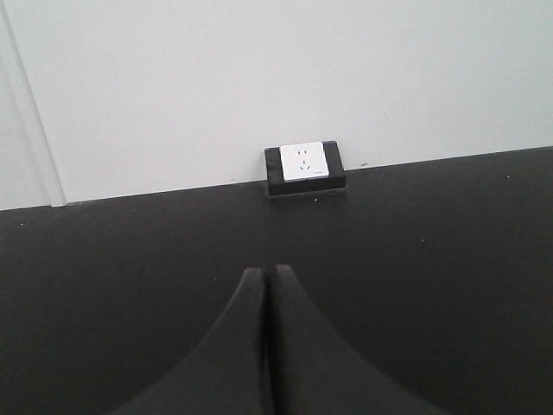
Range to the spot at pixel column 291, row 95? 81.3cm
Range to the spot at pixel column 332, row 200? 74.8cm
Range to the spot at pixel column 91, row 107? 80.7cm
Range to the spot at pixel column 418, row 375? 38.1cm
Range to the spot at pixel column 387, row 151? 86.3cm
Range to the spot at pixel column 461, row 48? 78.9cm
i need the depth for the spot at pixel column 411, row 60 79.5cm
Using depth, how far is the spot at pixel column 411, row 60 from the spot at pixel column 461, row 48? 9.2cm
